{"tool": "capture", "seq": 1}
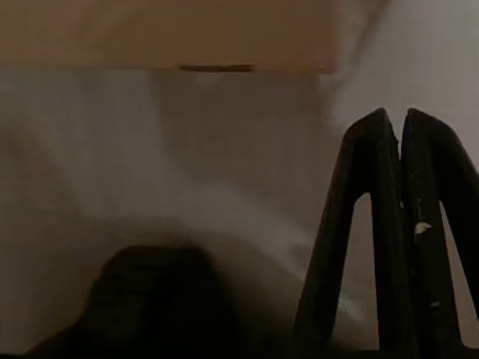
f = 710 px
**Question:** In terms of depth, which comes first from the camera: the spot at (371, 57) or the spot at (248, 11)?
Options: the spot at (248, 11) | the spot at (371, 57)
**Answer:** the spot at (248, 11)

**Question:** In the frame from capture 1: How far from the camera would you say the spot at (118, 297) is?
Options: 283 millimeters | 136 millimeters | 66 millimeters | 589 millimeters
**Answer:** 589 millimeters

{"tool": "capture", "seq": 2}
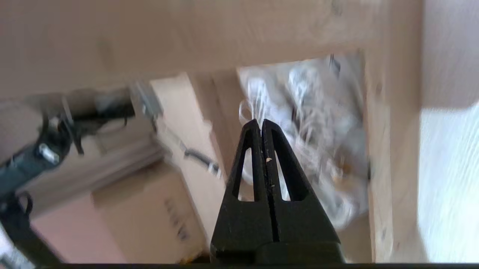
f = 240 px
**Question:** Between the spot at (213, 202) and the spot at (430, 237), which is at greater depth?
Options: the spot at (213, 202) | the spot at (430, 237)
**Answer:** the spot at (213, 202)

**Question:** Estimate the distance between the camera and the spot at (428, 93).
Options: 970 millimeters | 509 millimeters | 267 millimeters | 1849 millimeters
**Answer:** 267 millimeters

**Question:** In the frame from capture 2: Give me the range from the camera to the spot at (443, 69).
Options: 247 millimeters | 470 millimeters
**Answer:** 247 millimeters

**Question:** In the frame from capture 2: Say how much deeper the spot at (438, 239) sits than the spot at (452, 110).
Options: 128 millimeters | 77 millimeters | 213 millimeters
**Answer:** 77 millimeters

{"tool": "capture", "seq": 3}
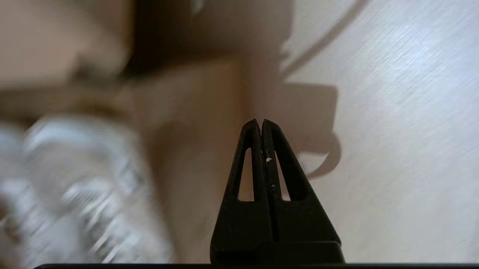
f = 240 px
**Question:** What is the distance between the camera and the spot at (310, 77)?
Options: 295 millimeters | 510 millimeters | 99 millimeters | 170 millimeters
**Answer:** 170 millimeters

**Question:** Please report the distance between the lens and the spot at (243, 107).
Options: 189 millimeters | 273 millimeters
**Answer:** 189 millimeters

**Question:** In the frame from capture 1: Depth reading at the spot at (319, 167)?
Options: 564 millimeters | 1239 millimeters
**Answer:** 564 millimeters

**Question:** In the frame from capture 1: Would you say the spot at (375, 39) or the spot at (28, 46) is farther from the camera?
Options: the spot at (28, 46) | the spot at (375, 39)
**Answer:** the spot at (375, 39)

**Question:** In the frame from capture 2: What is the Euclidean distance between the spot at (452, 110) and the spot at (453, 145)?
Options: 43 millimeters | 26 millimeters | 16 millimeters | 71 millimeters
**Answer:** 43 millimeters

